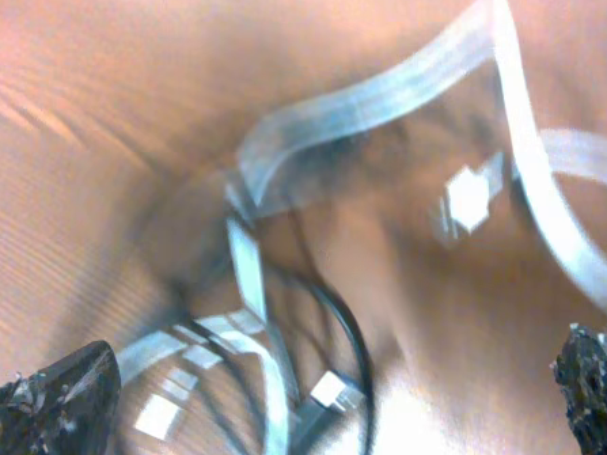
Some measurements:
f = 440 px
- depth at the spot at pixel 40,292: 29.3 centimeters
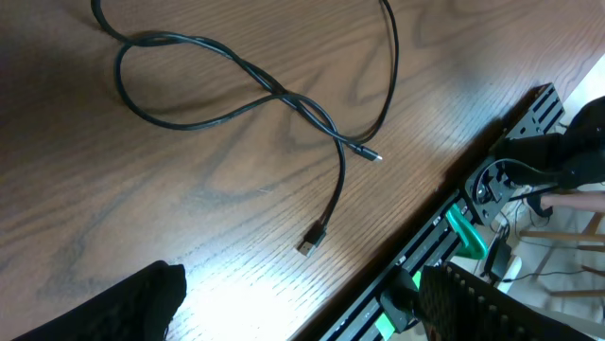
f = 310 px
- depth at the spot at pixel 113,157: 23.9 centimeters
